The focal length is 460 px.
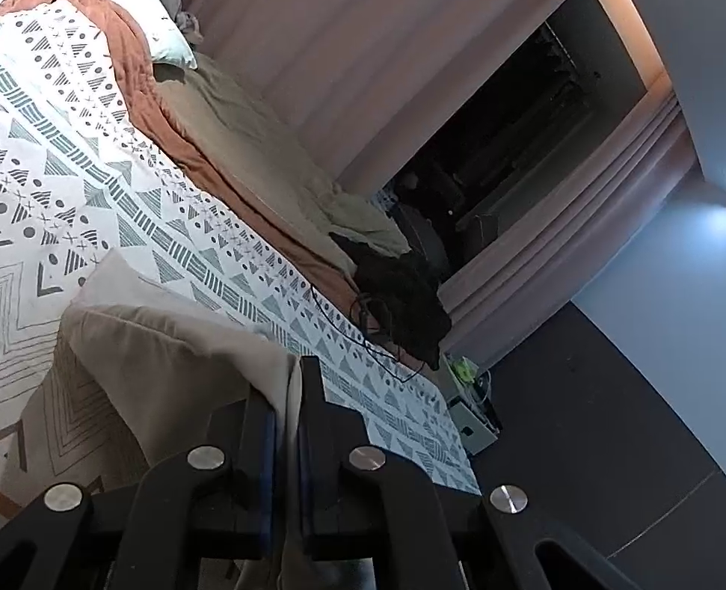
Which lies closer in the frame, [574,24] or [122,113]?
[122,113]

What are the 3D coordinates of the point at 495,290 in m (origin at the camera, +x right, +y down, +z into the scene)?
(0.653, -0.013, 2.208)

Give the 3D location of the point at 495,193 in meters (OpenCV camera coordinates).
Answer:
(0.782, -0.567, 2.562)

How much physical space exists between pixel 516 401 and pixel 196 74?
2.074 meters

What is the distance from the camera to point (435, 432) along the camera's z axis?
118.4 cm

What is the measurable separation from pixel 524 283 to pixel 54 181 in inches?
83.48

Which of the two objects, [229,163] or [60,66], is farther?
[229,163]

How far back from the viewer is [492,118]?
89.92 inches

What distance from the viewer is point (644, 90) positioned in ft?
6.717

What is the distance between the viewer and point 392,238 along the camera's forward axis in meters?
1.719

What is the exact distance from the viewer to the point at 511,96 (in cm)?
223.1

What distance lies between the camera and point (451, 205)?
251.0 centimetres

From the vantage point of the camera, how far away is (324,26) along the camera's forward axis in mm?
1584

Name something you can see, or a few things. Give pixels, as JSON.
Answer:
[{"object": "beige jacket", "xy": [164, 366]}]

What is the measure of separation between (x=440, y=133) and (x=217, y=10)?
131.3cm

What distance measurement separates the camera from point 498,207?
2.525 metres

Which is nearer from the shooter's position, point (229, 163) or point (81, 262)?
point (81, 262)

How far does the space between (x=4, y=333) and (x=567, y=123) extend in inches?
109.07
